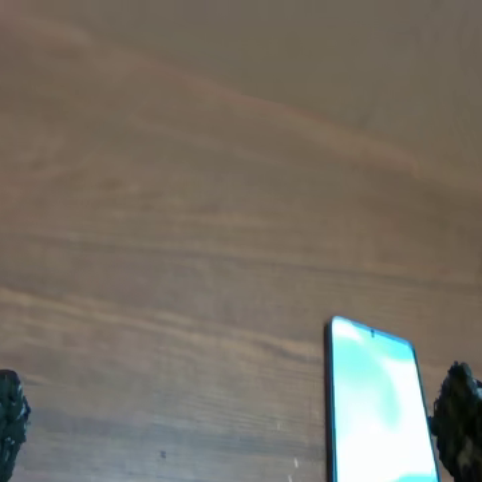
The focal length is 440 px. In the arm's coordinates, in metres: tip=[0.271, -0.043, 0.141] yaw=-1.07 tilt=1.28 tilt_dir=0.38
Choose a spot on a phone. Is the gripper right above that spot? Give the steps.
Phone: pixel (379, 441)
Spot straight below the gripper: below the picture
Gap right in the picture ≈ 0.156 m
Gap up in the picture ≈ 0.067 m
Picture right, in the arm's axes = (cos(yaw), sin(yaw)) = (cos(-1.07), sin(-1.07)) = (0.480, -0.877)
Picture up, in the arm's axes = (-sin(yaw), cos(yaw)) = (0.877, 0.480)
Move = gap right · picture right + gap up · picture up = 0.156 · (0.480, -0.877) + 0.067 · (0.877, 0.480) = (0.134, -0.105) m
Goal = tip + move = (0.271, -0.043) + (0.134, -0.105) = (0.405, -0.148) m
Length of the move = √(0.134² + (-0.105)²) = 0.170 m
Lined up (within 0.02 m)? 0.170 ≥ 0.02, so no
